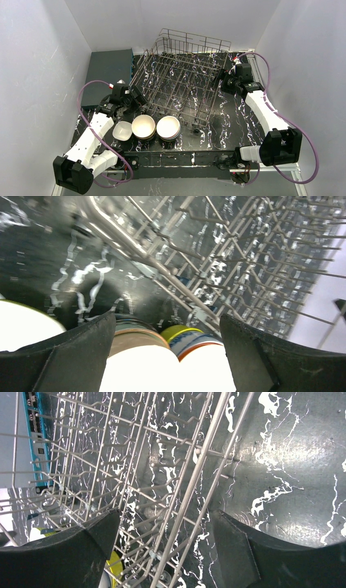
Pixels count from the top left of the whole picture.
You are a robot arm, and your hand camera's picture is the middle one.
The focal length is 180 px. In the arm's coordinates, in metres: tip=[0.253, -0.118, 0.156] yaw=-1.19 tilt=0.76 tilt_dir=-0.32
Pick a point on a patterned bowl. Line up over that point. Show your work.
Patterned bowl: pixel (189, 336)
Going straight down, the gripper lands at: (119, 282)
Offset right in the picture ≈ 0.083 m
Offset up in the picture ≈ -0.085 m
Picture right, in the arm's axes = (cos(yaw), sin(yaw)) = (cos(-1.19), sin(-1.19)) = (0.372, -0.928)
Picture up, in the arm's axes = (-sin(yaw), cos(yaw)) = (0.928, 0.372)
Move = offset right × picture right + offset up × picture up = 0.083 × (0.372, -0.928) + (-0.085) × (0.928, 0.372) = (-0.048, -0.109) m
New position = tip + move = (0.253, -0.118) + (-0.048, -0.109) = (0.205, -0.227) m
Length of the move = √((-0.048)² + (-0.109)²) = 0.119 m
Lined up to begin with (within 0.02 m)? 0.119 ≥ 0.02, so no
